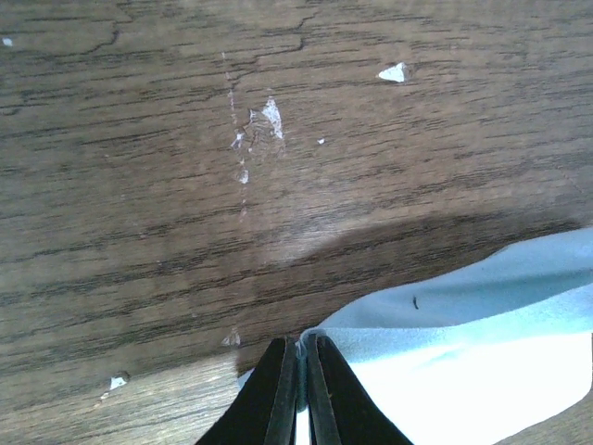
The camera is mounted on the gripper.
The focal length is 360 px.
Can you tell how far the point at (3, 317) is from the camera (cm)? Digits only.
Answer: 9.1
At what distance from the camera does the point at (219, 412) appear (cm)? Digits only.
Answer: 11.1
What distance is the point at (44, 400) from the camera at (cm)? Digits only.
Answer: 9.8
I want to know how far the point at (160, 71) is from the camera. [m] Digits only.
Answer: 0.088
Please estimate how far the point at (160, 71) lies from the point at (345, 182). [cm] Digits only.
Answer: 5.6
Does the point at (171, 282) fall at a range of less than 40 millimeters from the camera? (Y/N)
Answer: N
